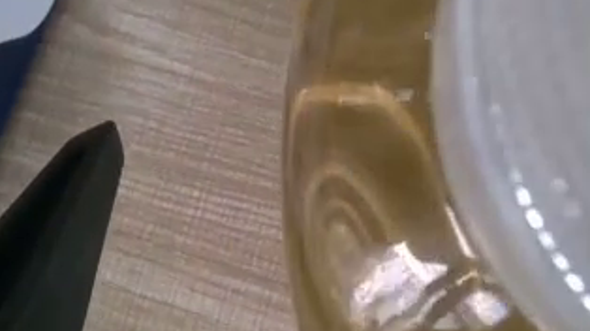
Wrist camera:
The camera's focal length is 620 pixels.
Along the camera's viewing axis, the spot at (286, 284) is 18 cm out.
Looking through the camera, the spot at (175, 113) is about 19 cm away.
The spot at (232, 326) has a depth from the camera of 18 cm.
Relative to the camera, the spot at (130, 241) sits at a depth of 18 cm.
Measured point to point, the spot at (232, 326) and the spot at (175, 113) are 7 cm apart.
From the viewpoint of this photo, the spot at (104, 104) is 19 cm away.
Going straight from the spot at (155, 14) to the spot at (226, 121) covers 4 cm.
The spot at (226, 121) is at a depth of 19 cm.
